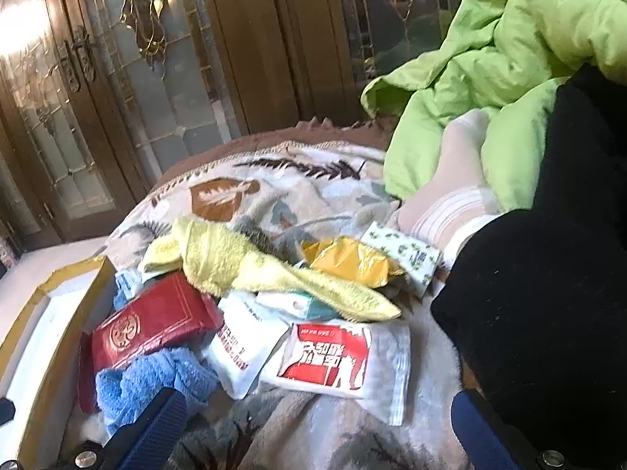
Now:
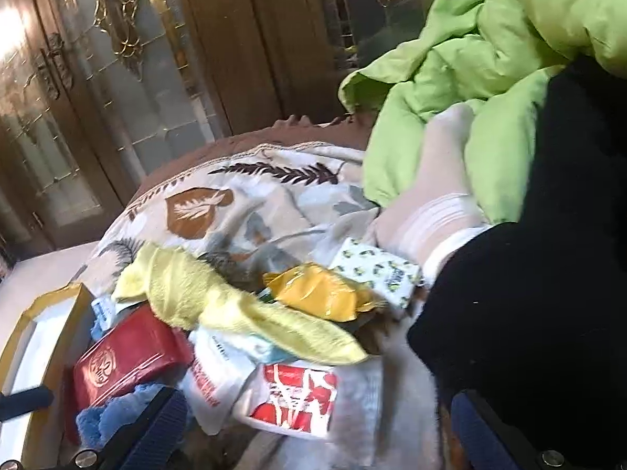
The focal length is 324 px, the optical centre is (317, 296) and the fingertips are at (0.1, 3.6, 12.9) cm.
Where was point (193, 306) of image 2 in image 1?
[229, 270]
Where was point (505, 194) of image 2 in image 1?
[518, 188]
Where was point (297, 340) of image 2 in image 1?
[334, 297]
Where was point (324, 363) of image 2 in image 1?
[360, 319]
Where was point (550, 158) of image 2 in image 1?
[558, 157]
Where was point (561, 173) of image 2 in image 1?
[568, 169]
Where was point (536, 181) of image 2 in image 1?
[546, 177]
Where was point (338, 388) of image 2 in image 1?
[371, 345]
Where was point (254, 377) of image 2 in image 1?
[287, 337]
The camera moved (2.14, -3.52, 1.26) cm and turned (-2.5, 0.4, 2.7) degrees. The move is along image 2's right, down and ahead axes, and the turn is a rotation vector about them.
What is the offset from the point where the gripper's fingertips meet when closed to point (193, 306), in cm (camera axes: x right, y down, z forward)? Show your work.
In image 1: (229, 270)
Lens distortion: small
With the camera's turn undone = (229, 270) rotated by (2.5, -0.4, -2.7) degrees = (225, 260)
Disparity in y = 260 − 306 = -46 px
Pixels from centre = 260 − 296 = -36 px
Depth = (focal length × move down − pixels from centre × move ahead) / disparity = (324 × (-3.52) − (-36) × 1.26) / (-46) = (-1140.48 − (-45.36)) / (-46) = -1095.12 / (-46) = 23.8 cm
Right of the camera ≈ -9.5 cm
Down from the camera ≈ 0.8 cm
Offset = (right, down, depth) − fingertips = (-9.5, 0.8, 23.8) − (0.1, 3.6, 12.9) = (-9.6, -2.8, 10.9) cm
If I closed now, would that point be between the fingertips? no
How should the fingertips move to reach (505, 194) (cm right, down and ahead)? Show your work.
In image 1: (518, 188)
Lens distortion: too large to triangulate
Estimated depth ≈ 23.6 cm
Right of the camera ≈ 16.3 cm
Down from the camera ≈ -8.8 cm
Offset = (right, down, depth) − fingertips = (16.3, -8.8, 23.6) − (0.1, 3.6, 12.9) = (16.2, -12.4, 10.7) cm
If I closed now, would that point be between the fingertips? no
